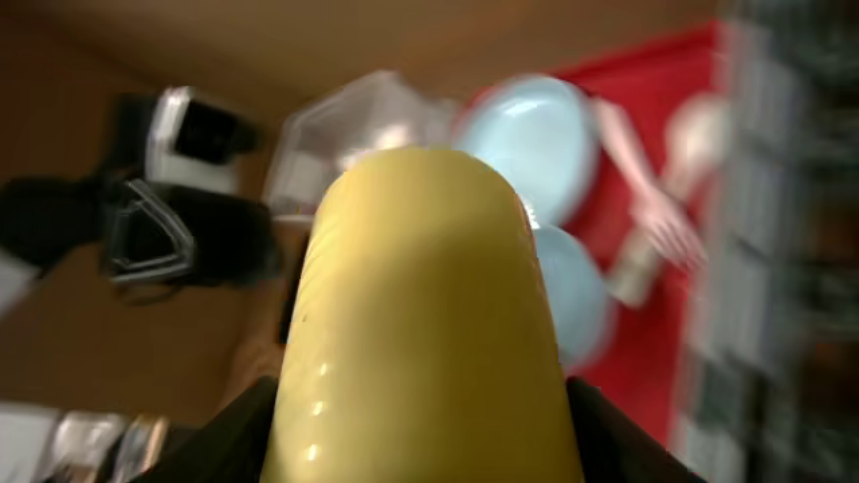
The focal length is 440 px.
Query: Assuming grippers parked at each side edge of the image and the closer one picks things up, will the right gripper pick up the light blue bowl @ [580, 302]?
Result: Yes
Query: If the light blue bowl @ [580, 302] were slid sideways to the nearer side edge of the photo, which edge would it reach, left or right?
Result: Right
